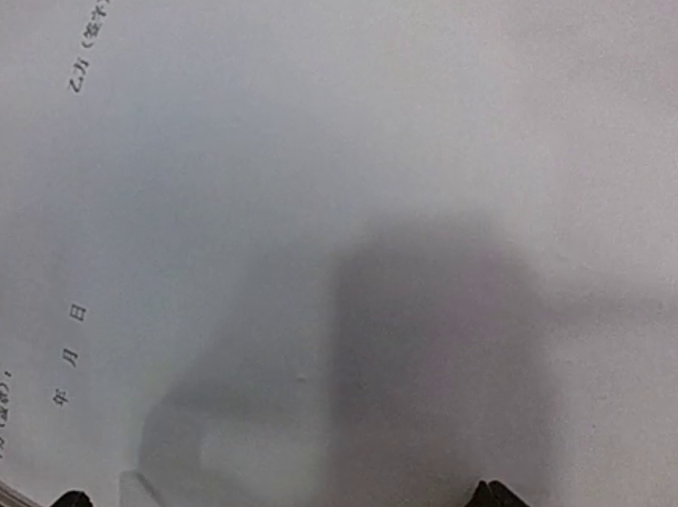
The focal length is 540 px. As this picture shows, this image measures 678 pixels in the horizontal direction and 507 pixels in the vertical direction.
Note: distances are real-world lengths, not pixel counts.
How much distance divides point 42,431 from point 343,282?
0.08 m

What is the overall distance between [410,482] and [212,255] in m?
0.06

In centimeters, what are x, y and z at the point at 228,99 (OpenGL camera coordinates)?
(-2.1, 3.0, -10.2)

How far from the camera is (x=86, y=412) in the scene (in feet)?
0.35

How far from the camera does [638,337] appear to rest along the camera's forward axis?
0.10 meters

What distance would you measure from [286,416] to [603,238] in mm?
70

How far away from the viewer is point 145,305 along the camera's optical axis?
0.11 meters

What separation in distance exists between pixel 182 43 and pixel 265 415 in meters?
0.08

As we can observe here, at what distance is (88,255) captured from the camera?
0.11m

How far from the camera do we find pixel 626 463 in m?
0.10

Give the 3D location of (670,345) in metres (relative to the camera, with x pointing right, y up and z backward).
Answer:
(0.067, -0.018, -0.095)

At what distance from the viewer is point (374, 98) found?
3.97 inches

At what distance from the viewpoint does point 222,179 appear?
10.3 cm

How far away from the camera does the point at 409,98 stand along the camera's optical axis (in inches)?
3.95

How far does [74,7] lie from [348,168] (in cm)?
7.3

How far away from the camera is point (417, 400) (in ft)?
0.33

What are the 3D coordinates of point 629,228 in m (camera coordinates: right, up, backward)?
(0.057, 0.004, -0.096)

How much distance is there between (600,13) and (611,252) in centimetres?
4.8
